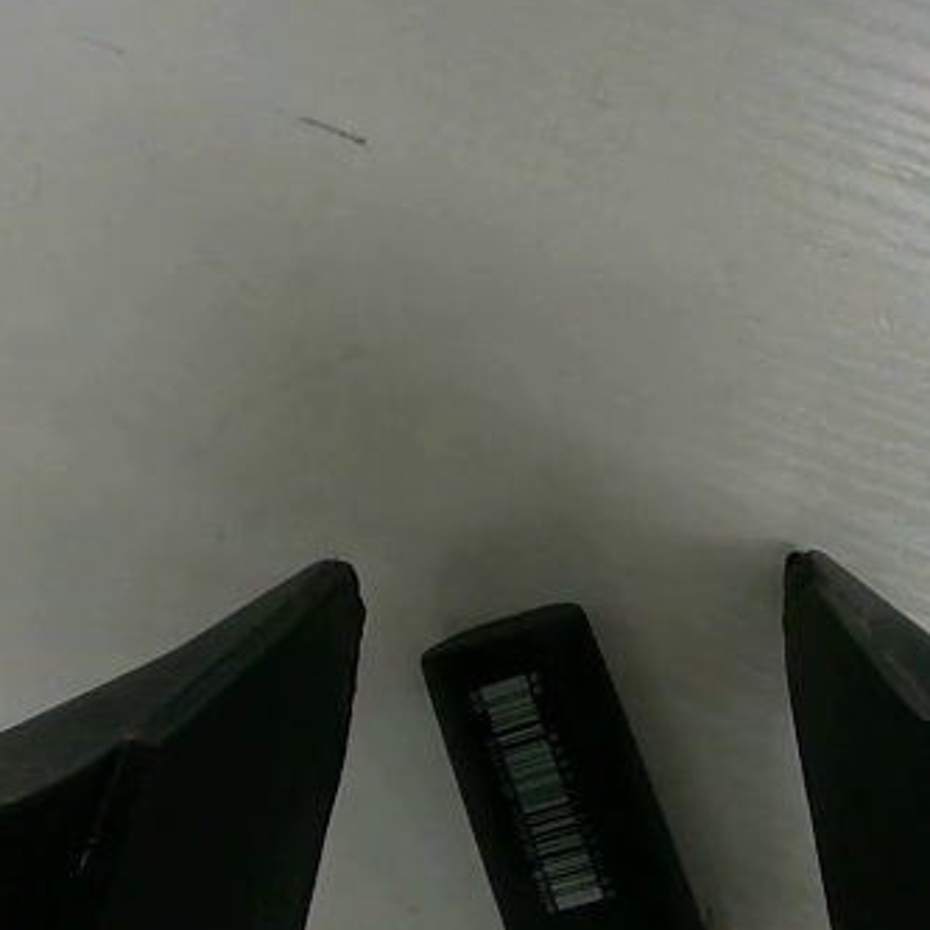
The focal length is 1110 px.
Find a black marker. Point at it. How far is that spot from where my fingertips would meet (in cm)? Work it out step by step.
Where the fingertips would meet: pixel (570, 581), depth ≈ 14.9 cm
Black marker: pixel (593, 897), depth ≈ 14.7 cm
Ahead = object depth − fingertip depth = 14.7 − 14.9 = -0.2 cm
Right of the fingertips ≈ 0.3 cm
Down from the fingertips ≈ 4.2 cm
Straight-line distance = √(ahead² + right² + down²) = √((-0.2)² + 0.3² + 4.2²) = 4.2 cm
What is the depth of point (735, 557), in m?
0.15
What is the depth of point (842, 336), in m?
0.14
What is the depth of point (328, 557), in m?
0.16
